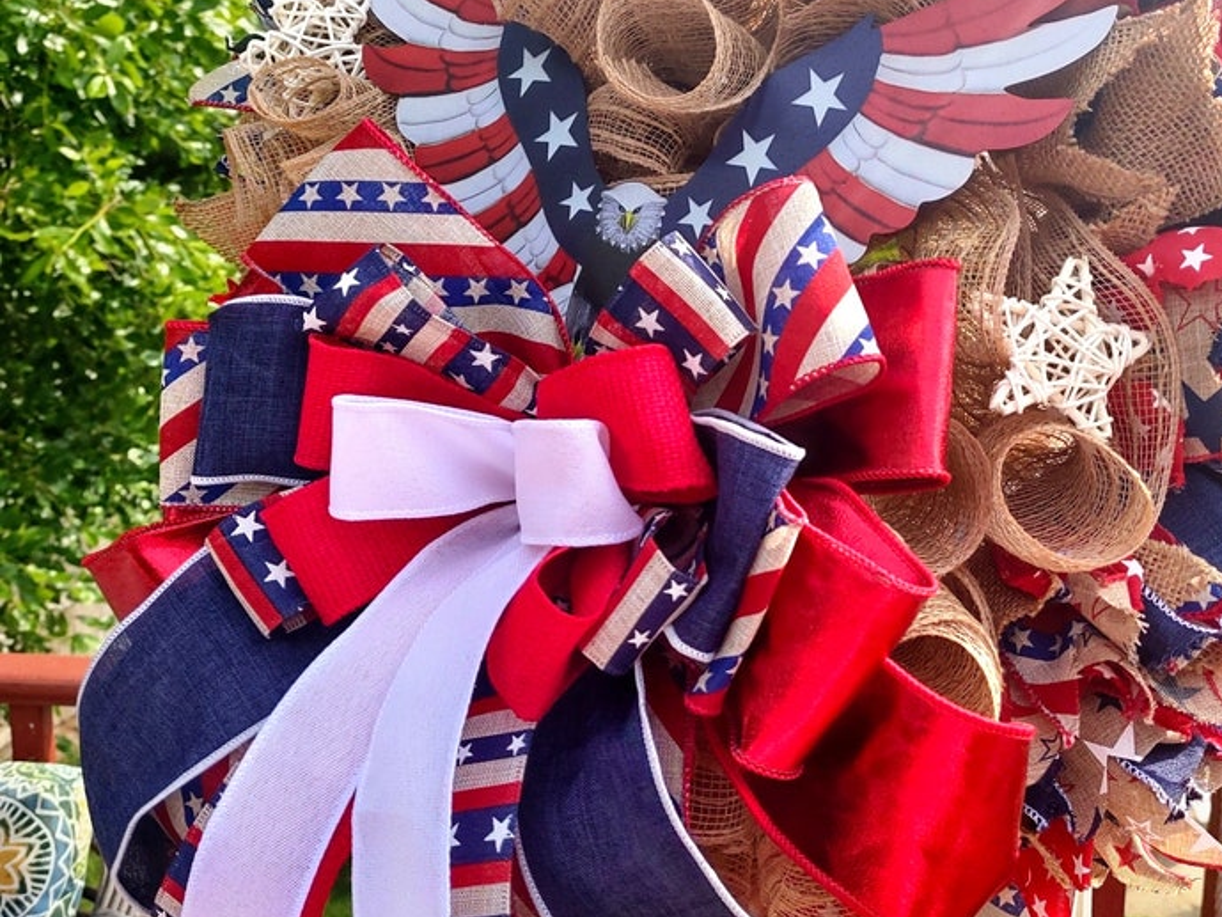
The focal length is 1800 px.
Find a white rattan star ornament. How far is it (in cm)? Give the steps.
Location: (1065, 353)
Endpoints: (1063, 412), (1073, 254)
Size in pixels = sqrt((1073 - 1063)^2 + (412 - 254)^2) = 158 px
Physical size: about 9.2 cm
Depth = focal length * physical size / size in pixels = 1800 * 9.2 / 158 = 104.8 cm
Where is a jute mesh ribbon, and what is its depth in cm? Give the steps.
Location: (1123, 305)
Endpoints: (1041, 194), (1164, 493)
Size in pixels = sqrt((1164 - 1041)^2 + (493 - 194)^2) = 323 px
Physical size: about 20.0 cm
Depth = focal length * physical size / size in pixels = 1800 * 20.0 / 323 = 111.5 cm
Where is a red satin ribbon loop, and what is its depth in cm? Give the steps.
Location: (900, 809)
Endpoints: (715, 749), (1017, 846)
Size in pixels = sqrt((1017 - 715)^2 + (846 - 749)^2) = 317 px
Physical size: about 17.3 cm
Depth = focal length * physical size / size in pixels = 1800 * 17.3 / 317 = 98.2 cm
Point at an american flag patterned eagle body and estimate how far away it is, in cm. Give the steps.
Location: (793, 121)
Endpoints: (398, 126), (1102, 38)
Size in pixels = sqrt((1102 - 398)^2 + (126 - 38)^2) = 709 px
Physical size: about 43.4 cm
Depth = focal length * physical size / size in pixels = 1800 * 43.4 / 709 = 110.2 cm
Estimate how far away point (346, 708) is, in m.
1.035
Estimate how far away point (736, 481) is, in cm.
99.3
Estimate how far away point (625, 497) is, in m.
1.037
